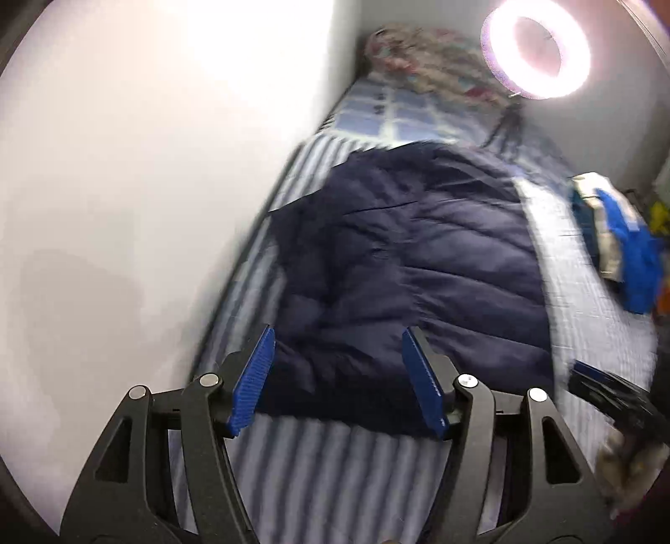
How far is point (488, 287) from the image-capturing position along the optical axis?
0.26 m

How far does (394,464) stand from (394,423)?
3.8cm

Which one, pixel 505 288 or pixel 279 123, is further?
pixel 279 123

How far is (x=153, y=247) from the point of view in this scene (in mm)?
171

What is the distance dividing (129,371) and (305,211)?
0.859ft

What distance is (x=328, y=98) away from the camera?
58.7 cm

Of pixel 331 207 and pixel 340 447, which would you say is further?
pixel 331 207

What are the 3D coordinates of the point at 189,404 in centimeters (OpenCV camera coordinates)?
(-5.0, 4.7, 6.6)

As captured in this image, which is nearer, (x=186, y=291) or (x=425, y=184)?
(x=186, y=291)

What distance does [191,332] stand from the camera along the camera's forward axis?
25.2 centimetres

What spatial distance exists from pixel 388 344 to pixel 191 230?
0.697 ft

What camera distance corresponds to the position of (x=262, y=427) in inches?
7.19

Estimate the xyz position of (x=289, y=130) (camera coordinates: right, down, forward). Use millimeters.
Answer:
(-84, -236, 408)

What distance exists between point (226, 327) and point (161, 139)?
0.602ft

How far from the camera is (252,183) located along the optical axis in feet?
1.09

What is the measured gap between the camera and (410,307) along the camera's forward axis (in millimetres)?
237

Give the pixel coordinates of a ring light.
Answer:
(535,55)

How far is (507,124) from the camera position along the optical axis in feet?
1.54
